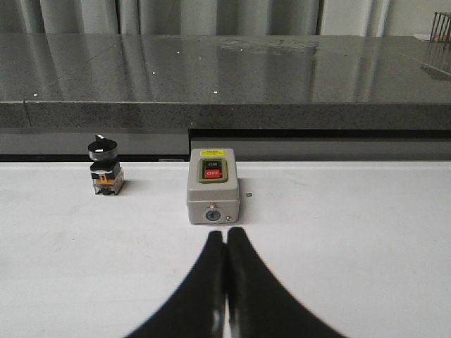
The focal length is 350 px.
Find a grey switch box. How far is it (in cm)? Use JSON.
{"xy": [213, 189], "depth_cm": 37.5}
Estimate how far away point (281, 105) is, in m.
0.480
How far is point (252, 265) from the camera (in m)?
0.087
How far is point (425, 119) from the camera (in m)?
0.488
